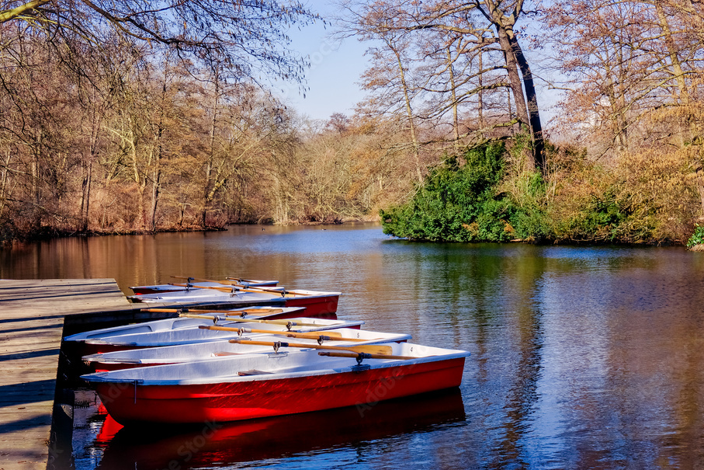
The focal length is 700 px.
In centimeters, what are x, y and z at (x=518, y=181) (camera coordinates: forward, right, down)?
(3210, 758, -245)

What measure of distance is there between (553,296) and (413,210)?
2101cm

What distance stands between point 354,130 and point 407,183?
566 cm

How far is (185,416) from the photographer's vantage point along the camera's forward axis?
7.26 metres

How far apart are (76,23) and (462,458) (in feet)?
22.9

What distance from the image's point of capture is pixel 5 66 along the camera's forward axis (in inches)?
525

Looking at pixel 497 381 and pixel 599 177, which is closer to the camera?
pixel 497 381

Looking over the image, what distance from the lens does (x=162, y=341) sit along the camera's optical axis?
923 cm

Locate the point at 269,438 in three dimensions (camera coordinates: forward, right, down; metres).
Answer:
(7.15, -0.84, 2.08)

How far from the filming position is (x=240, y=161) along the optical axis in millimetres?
48907

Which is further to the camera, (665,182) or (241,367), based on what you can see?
(665,182)

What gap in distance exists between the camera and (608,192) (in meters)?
28.1

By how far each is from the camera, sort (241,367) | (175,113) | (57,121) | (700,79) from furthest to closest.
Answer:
(175,113) → (700,79) → (57,121) → (241,367)

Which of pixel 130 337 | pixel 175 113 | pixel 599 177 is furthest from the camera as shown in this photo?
pixel 175 113

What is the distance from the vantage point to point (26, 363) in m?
7.03

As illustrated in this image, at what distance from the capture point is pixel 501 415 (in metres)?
7.68

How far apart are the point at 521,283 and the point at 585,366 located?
8.50 m

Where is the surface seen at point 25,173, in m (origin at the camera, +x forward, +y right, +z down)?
(21.28, -10.02, -1.88)

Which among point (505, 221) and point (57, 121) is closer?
point (57, 121)

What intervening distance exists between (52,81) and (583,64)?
20413 mm

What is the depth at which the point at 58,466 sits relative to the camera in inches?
250

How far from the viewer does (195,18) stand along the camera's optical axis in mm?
8114

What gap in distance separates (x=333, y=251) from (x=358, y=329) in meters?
20.4
